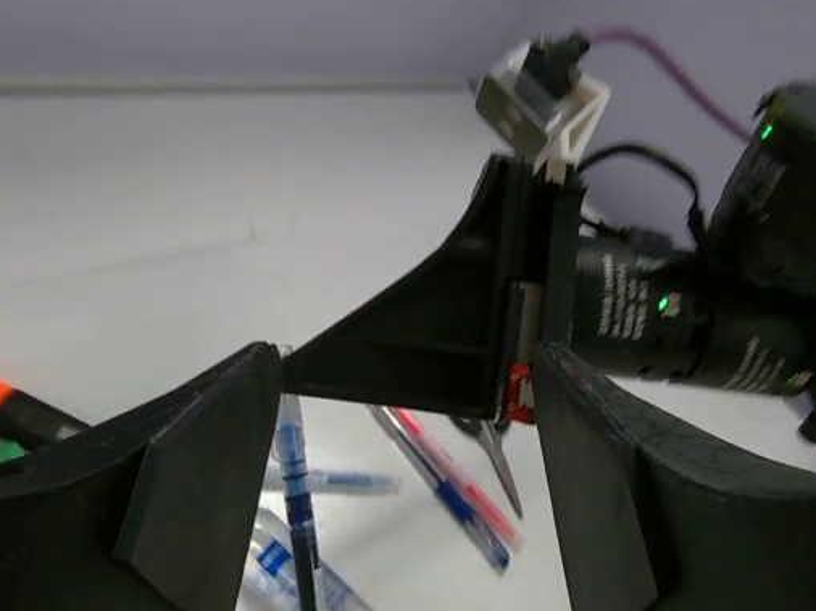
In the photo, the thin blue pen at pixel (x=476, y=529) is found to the right of the gripper.
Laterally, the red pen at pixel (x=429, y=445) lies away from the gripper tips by 7 mm right.
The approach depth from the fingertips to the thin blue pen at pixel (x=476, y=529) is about 55 mm.
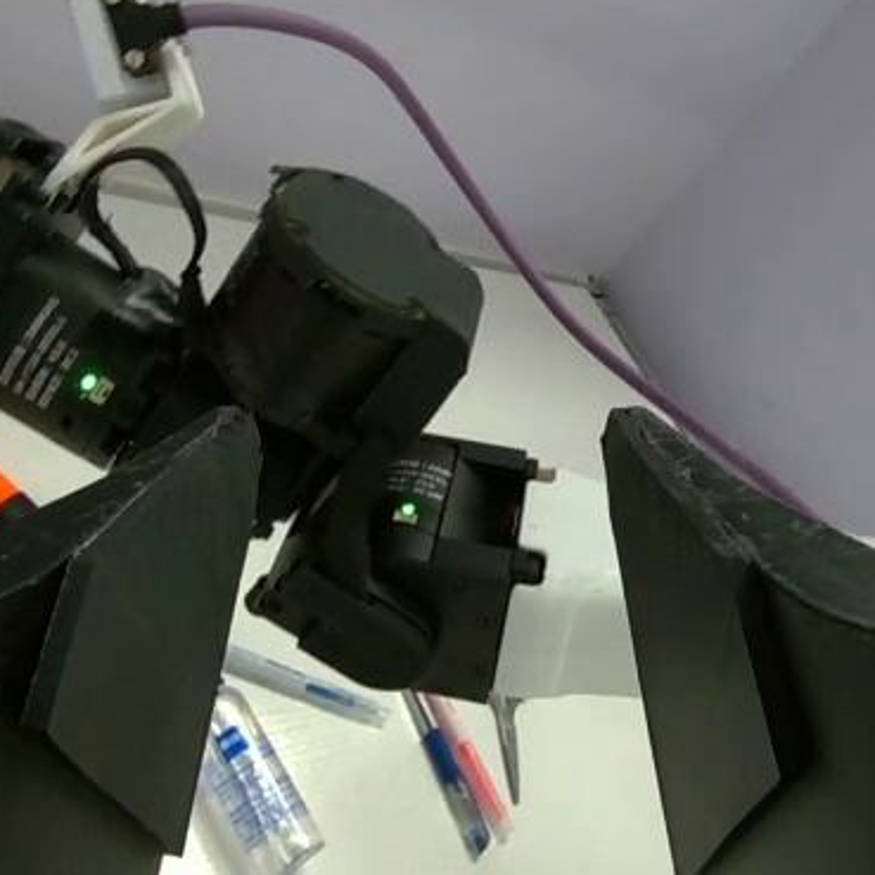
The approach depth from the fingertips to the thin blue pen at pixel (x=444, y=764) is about 52 mm.
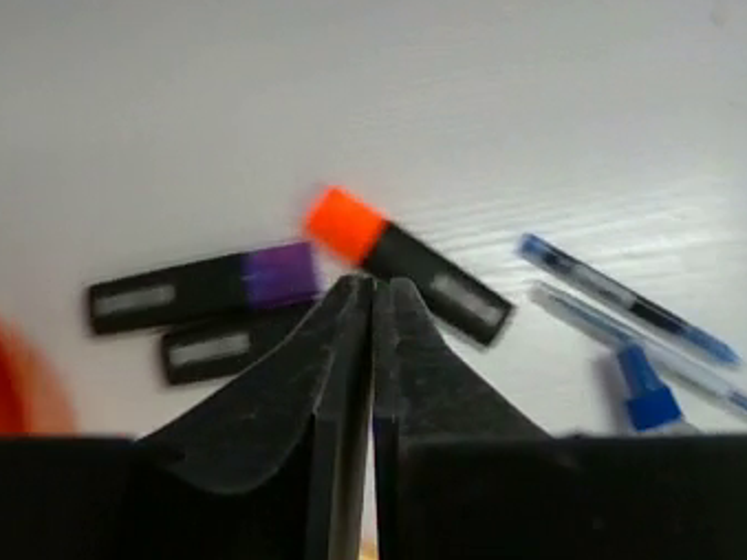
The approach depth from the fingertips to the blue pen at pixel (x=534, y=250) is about 161 mm.
